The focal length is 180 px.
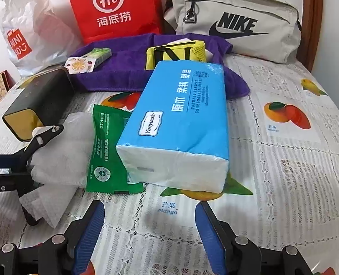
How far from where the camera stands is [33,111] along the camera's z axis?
19.1cm

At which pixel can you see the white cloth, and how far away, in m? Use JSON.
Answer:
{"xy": [66, 158], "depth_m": 0.163}

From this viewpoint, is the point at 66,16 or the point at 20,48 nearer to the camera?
the point at 20,48

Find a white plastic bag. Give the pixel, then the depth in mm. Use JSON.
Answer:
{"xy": [28, 28], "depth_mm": 308}

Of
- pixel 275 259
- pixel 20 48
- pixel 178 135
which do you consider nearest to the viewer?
pixel 275 259

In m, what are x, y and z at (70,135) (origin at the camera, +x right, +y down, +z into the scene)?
(-0.108, -0.004, 0.179)

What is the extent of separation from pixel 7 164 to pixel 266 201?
0.956 ft

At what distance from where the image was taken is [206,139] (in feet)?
0.436

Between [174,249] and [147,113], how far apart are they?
0.381 feet

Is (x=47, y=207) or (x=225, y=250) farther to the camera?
(x=47, y=207)

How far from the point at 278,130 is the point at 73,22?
599 mm

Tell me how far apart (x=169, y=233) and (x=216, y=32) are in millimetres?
413

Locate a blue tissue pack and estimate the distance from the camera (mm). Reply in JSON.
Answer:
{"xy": [175, 131], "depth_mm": 137}

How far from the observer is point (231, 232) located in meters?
0.081

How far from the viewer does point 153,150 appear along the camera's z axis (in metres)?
0.131

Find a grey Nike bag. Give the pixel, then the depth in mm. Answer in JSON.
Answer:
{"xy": [235, 22], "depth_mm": 339}

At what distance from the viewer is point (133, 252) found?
12.6 cm

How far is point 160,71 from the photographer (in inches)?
8.25

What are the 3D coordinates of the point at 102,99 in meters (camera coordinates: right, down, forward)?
(-0.109, -0.065, 0.280)

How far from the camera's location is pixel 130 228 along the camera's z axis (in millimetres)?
140

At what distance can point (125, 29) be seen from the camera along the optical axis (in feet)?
1.371

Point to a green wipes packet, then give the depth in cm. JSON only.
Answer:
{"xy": [108, 158], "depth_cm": 17.9}
